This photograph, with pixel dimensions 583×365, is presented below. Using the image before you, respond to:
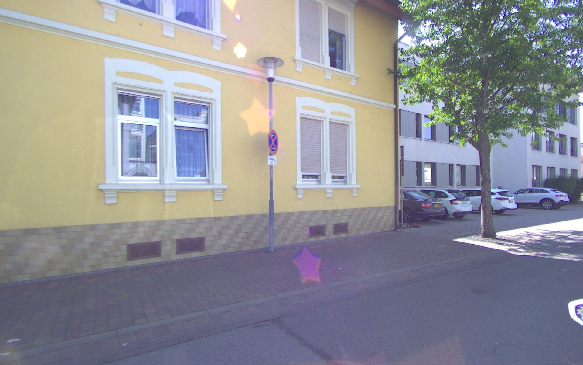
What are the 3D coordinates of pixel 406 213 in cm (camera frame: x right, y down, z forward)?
(501, 122, 1325)

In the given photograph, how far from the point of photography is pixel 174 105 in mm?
6845

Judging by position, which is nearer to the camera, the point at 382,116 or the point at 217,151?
the point at 217,151

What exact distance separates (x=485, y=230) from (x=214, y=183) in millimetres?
8253

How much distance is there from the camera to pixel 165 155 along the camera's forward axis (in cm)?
624

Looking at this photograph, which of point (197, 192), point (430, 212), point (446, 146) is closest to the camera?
point (197, 192)

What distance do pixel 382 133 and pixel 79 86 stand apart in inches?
334

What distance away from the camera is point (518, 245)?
788 cm

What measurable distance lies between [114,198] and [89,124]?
4.45 feet

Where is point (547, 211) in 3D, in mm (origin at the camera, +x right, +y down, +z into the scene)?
(13969, 1433, 16462)

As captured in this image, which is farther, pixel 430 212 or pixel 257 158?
pixel 430 212

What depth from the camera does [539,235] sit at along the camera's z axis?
906 cm

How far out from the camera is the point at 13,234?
191 inches

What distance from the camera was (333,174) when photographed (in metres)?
9.48

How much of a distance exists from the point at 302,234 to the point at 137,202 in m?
4.16

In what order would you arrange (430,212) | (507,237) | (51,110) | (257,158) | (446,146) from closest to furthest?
(51,110), (257,158), (507,237), (430,212), (446,146)

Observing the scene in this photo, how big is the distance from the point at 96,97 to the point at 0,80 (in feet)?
4.25

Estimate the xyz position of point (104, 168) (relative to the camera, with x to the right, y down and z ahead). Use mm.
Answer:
(-3556, -297, 5633)

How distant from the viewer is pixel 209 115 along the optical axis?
6.93m

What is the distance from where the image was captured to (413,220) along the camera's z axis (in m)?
11.9

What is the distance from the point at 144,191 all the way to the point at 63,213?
4.45 feet

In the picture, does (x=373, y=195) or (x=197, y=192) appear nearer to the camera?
(x=197, y=192)

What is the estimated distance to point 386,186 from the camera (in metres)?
10.4
